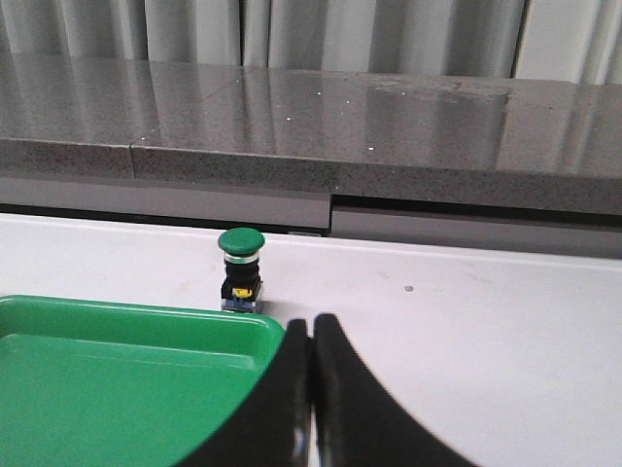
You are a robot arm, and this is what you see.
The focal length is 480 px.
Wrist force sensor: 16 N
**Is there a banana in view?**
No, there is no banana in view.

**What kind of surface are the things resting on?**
A plain white tabletop

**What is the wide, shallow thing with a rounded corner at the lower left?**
It looks like a green tray.

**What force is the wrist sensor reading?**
The wrist force sensor reads 16 N.

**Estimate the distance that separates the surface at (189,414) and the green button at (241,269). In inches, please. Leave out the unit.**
4.5

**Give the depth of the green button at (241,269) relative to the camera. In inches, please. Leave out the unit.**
15.4

